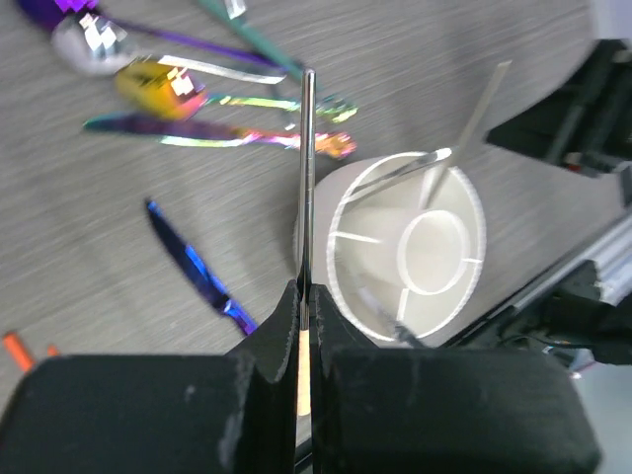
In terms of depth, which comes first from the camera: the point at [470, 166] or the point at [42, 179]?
point at [42, 179]
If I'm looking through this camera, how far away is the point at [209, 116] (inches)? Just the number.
12.6
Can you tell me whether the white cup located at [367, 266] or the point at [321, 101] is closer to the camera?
white cup located at [367, 266]
